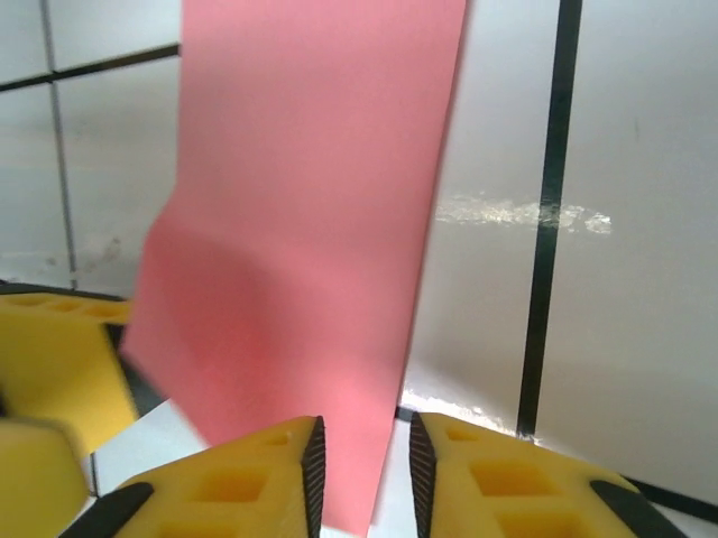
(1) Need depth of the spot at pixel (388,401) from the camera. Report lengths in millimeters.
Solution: 118 millimeters
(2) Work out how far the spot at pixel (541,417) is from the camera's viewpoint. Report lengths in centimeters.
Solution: 9.7 centimeters
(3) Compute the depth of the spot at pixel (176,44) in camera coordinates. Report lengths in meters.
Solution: 0.140 meters
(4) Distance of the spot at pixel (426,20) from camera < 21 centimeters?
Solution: Yes
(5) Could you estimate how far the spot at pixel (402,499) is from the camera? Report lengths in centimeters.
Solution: 12.1 centimeters
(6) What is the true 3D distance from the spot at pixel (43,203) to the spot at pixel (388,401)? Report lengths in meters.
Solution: 0.192 meters
